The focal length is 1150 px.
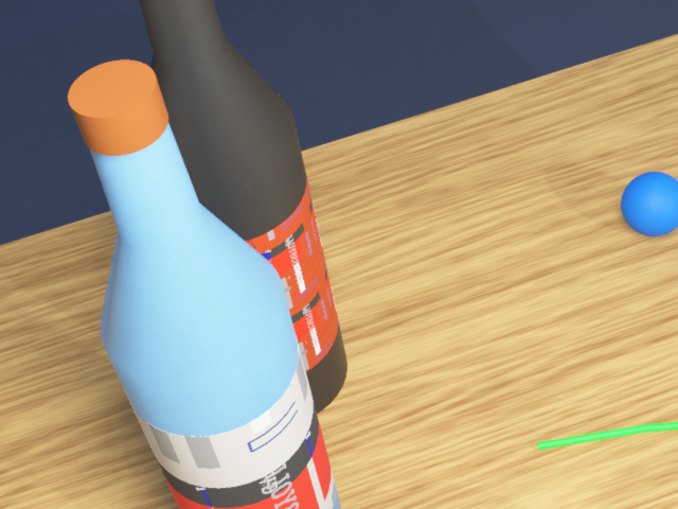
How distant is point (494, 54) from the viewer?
181.6 cm

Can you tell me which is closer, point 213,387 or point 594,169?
point 213,387

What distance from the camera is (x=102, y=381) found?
2.264ft

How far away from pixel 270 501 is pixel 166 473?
0.157ft

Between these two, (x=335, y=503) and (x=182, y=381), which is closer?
(x=182, y=381)

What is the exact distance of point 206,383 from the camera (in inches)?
17.46

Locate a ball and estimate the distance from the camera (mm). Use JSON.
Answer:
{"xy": [654, 204], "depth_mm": 678}

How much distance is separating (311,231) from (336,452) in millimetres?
134

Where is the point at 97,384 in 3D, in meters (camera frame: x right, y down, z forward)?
(-0.144, 0.078, 0.689)

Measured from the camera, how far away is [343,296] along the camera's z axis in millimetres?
709

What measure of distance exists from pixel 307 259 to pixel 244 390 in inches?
5.25

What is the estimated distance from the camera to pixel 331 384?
0.647 metres

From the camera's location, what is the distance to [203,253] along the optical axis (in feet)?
1.403

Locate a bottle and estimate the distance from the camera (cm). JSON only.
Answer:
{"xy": [196, 318], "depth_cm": 43.2}

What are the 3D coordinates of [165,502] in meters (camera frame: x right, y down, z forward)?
(-0.094, 0.135, 0.626)

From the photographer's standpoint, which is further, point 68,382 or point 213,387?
point 68,382

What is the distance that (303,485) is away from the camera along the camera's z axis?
523mm

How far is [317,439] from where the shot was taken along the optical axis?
0.527 metres

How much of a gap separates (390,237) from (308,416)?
0.247 meters
